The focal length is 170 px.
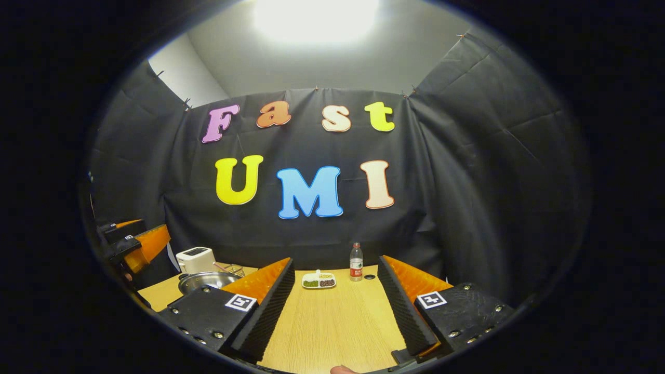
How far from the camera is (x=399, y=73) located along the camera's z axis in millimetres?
1616

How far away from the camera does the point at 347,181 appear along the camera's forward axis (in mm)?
860

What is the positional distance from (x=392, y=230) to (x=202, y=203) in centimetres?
115.1

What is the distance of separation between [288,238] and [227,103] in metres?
1.150

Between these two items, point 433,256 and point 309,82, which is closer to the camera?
point 433,256

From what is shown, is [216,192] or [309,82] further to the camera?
[309,82]

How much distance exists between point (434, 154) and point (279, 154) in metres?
0.855

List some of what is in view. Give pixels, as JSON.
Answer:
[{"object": "wooden table", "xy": [332, 322]}, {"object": "white toaster", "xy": [195, 258]}, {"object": "water bottle", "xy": [356, 263]}, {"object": "small wire basket", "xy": [235, 269]}]

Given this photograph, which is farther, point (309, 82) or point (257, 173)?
point (309, 82)

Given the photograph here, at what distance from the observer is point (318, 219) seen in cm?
84.2

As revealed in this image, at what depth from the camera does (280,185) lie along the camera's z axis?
84.6 centimetres

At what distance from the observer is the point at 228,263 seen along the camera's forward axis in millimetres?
795

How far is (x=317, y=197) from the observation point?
2.776 ft

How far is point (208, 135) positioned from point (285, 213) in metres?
0.828

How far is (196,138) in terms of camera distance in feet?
2.736

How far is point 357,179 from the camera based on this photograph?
33.93 inches

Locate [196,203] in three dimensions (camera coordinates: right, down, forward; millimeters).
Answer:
(-887, 90, 804)

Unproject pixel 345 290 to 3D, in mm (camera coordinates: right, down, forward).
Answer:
(52, 476, 586)
